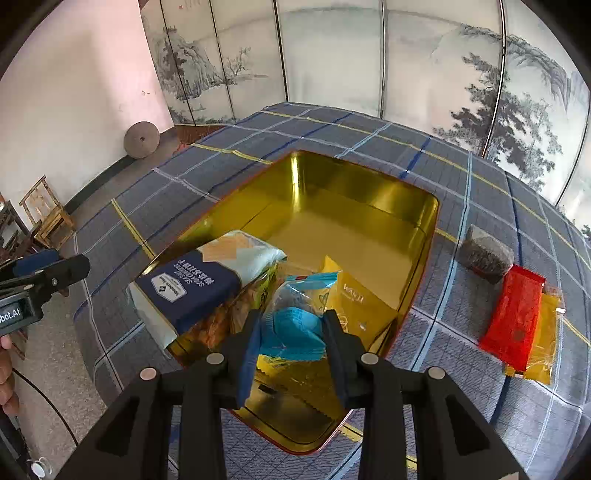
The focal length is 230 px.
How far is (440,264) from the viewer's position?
193 mm

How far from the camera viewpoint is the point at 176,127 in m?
1.765

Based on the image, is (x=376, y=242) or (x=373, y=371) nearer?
(x=373, y=371)

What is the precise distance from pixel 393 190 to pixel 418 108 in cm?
84.7

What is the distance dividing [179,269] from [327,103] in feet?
3.659

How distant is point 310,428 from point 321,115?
1.953ft

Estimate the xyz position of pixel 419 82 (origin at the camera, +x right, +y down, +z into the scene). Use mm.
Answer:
(516, -694, 599)

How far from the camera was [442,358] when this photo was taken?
0.137 m

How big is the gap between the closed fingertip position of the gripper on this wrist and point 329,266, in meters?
0.053

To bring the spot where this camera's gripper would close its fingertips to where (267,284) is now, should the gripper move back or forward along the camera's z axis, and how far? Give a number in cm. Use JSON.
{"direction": "forward", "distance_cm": 3.9}

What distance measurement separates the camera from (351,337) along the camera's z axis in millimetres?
89

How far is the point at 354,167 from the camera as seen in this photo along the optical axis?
0.224 metres

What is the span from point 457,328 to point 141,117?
317.9cm

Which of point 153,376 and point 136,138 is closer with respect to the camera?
point 153,376

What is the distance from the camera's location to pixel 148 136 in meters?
2.036

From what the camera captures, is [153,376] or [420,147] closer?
[153,376]

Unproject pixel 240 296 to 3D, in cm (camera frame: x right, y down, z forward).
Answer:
(-3.7, 3.0, 16.0)

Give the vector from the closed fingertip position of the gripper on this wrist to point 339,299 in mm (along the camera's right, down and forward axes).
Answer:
(31, -6, 20)

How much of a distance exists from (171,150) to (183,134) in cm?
40.8

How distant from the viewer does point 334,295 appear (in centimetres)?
14.5

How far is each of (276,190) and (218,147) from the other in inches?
9.36

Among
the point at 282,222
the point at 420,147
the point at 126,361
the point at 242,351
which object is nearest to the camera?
the point at 242,351

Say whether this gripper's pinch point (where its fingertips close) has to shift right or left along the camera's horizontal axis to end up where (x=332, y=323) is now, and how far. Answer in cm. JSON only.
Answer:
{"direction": "right", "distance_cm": 1.8}

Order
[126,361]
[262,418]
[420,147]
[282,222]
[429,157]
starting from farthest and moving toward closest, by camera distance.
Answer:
[420,147]
[429,157]
[282,222]
[126,361]
[262,418]

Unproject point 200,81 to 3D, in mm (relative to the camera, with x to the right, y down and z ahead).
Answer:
(-655, -1255, 1180)

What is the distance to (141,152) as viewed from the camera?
206.7 centimetres

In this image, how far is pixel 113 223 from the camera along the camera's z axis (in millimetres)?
288
